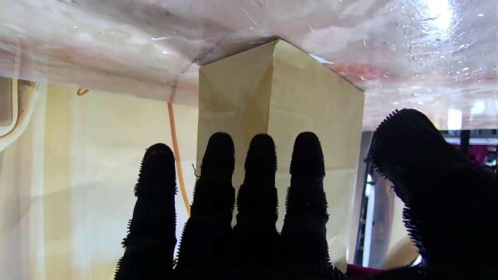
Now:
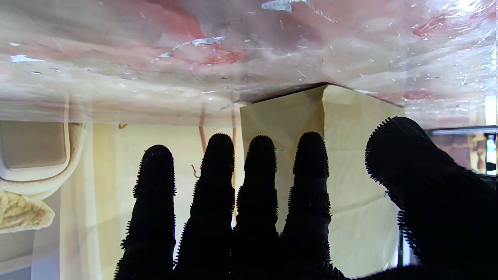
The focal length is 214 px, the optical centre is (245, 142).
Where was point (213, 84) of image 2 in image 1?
[161, 26]
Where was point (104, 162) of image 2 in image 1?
[57, 129]
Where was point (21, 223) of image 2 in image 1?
out of view
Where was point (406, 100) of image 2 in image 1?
[364, 80]
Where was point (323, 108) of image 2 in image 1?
[273, 63]
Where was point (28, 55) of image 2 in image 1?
out of view
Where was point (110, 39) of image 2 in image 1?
out of view
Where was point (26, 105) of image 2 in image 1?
out of view
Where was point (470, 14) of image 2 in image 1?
out of view
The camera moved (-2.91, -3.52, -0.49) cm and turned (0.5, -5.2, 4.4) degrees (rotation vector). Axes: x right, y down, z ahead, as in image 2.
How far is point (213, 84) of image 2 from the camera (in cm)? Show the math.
Same point in image 1: (161, 26)
Lens distortion: small
Without the rotation = (161, 26) rotated by (-0.5, 5.2, -4.4) degrees = (175, 38)
Disparity in y = 38 - 84 = -46 px
Pixels from centre = 38 - 142 = -104 px
Depth = (focal length * move down - pixels from centre * move ahead) / disparity = (214 * (-3.52) - (-104) * (-0.49)) / (-46) = (-753.28 - 50.96) / (-46) = -804.24 / (-46) = 17.5 cm
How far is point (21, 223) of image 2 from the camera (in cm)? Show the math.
Same point in image 1: out of view, so can't triangulate
Depth: about 34.2 cm
